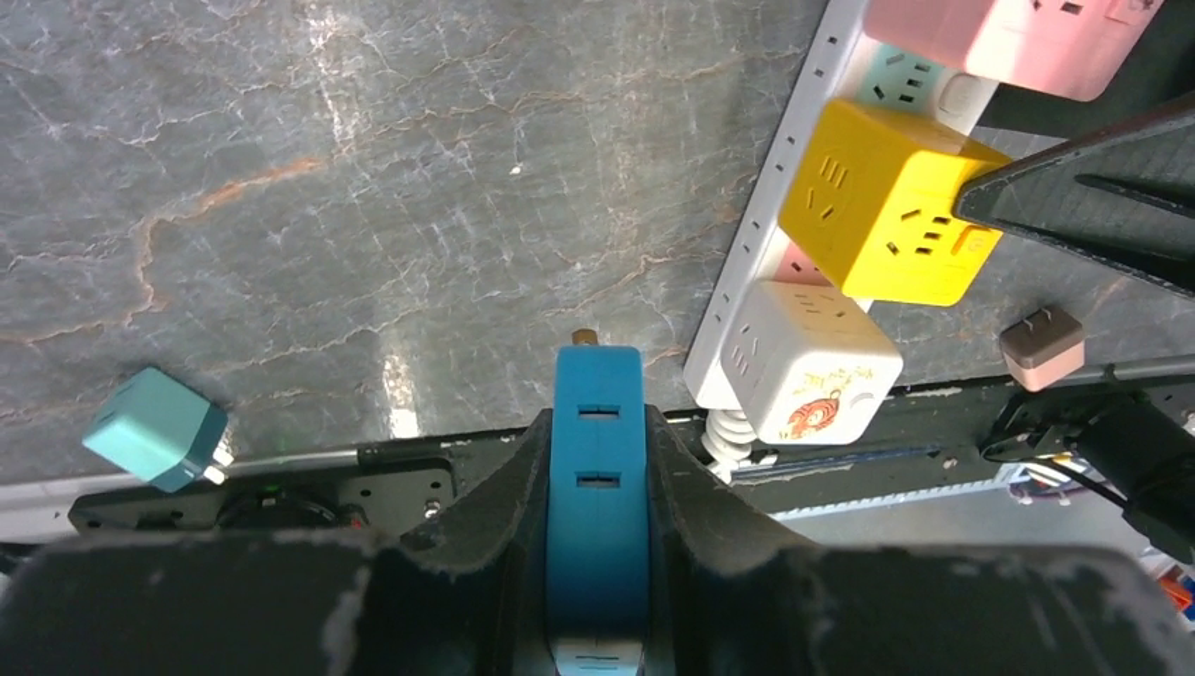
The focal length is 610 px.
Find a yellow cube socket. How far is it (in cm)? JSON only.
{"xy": [889, 162], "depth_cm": 20.9}
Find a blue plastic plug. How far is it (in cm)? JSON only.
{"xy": [155, 430], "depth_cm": 27.0}
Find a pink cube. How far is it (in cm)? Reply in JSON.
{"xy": [1047, 45], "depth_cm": 18.6}
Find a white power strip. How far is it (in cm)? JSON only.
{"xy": [844, 59], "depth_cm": 23.5}
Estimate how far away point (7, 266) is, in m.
0.247
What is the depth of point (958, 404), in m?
0.445
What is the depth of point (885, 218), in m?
0.215
